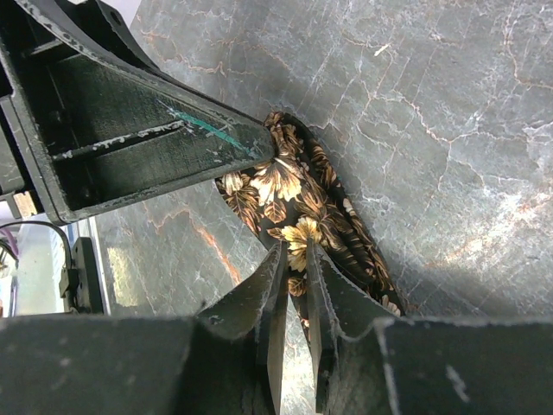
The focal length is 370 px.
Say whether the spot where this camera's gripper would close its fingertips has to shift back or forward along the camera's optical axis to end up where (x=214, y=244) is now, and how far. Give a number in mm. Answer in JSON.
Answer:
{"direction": "forward", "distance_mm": 74}

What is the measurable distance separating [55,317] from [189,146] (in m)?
0.117

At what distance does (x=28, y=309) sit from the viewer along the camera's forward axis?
0.528 m

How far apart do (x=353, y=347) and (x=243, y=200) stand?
11.9 centimetres

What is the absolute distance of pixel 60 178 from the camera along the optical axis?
0.459ft

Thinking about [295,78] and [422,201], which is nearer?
[422,201]

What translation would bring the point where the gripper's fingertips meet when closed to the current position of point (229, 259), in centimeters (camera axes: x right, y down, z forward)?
(-3.4, 1.2, 6.2)

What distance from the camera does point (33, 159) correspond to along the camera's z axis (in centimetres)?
13.9

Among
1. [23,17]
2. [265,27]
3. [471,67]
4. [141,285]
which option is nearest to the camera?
[471,67]

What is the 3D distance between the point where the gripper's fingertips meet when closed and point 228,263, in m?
0.073

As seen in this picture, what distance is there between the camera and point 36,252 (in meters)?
0.520

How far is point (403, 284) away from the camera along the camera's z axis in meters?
0.133

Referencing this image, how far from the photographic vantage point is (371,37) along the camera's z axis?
15.3 centimetres

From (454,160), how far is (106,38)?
0.164 m

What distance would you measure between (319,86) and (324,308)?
4.70 inches

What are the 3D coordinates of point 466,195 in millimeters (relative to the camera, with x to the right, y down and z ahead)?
(63, -4, 119)

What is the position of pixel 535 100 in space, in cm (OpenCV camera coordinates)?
(7.8, -3.2, 10.7)

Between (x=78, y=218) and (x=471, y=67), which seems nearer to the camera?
(x=471, y=67)

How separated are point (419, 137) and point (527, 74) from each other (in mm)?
38

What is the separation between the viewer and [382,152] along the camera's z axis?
0.144 m

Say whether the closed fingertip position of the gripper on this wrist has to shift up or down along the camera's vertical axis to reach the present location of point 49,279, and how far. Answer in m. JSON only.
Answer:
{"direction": "down", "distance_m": 0.070}

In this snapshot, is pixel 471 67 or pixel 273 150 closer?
pixel 471 67

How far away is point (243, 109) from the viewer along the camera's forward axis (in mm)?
215

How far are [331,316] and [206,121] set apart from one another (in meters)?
0.095

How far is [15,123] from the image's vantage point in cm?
13.8

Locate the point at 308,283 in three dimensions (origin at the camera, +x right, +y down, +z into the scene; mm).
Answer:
(12, 28, 140)

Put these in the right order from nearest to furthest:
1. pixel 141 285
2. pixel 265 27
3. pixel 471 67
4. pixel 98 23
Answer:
1. pixel 471 67
2. pixel 98 23
3. pixel 265 27
4. pixel 141 285
